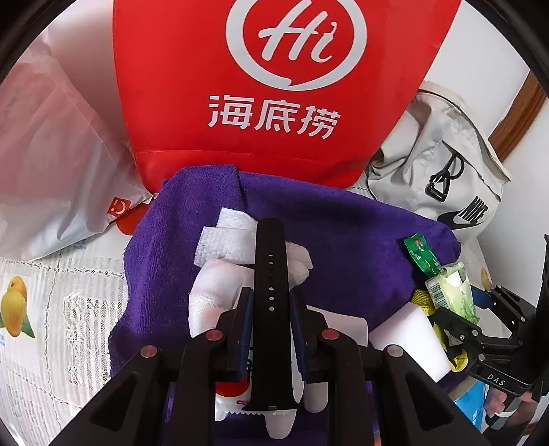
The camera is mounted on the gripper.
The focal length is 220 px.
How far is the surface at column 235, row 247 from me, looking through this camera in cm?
Around 15.2 cm.
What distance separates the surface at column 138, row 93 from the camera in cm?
Around 10.2 cm.
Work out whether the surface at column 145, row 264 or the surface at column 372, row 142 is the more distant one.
The surface at column 372, row 142.
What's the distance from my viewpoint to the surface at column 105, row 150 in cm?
Around 12.8 cm.
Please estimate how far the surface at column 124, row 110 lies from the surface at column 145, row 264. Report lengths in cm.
Around 11.1 cm.
